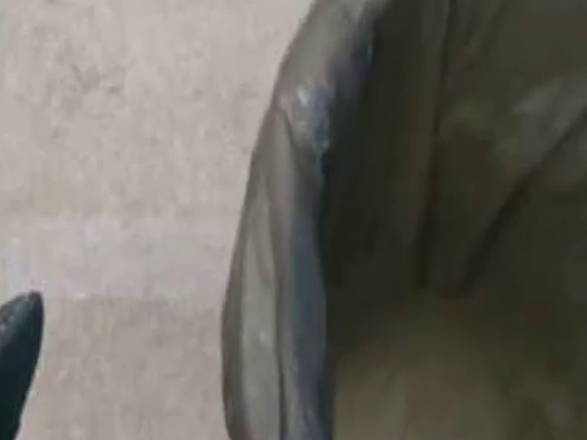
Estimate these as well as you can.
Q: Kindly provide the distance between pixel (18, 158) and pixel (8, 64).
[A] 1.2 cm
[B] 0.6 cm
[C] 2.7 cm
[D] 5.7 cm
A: D
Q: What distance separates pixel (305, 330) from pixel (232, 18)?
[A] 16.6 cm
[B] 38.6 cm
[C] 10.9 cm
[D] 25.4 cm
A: B
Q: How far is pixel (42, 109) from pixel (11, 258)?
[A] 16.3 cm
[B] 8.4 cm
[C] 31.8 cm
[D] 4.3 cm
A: B
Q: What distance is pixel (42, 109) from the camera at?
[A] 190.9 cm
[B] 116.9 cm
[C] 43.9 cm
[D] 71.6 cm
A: C
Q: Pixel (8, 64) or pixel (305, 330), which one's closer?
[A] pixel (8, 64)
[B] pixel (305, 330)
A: B
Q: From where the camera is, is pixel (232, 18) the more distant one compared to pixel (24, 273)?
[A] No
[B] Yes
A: B
